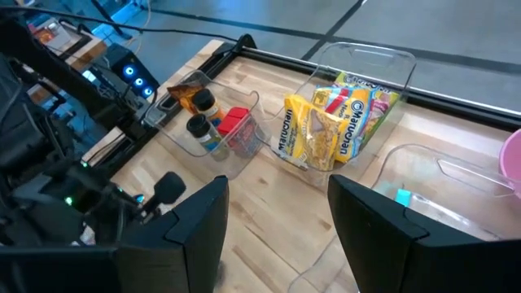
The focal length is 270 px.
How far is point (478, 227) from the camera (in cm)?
34.0
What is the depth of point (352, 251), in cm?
9.6
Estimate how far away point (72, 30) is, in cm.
166.4
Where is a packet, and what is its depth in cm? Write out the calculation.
Location: (344, 101)
Opposite edges: (341, 88), (344, 163)
Apparent size = √((344 − 341)² + (163 − 88)²) = 75 px
Real size ≈ 13.2 cm
Depth = focal length × real size / apparent size = 270 × 13.2 / 75 = 47.5 cm
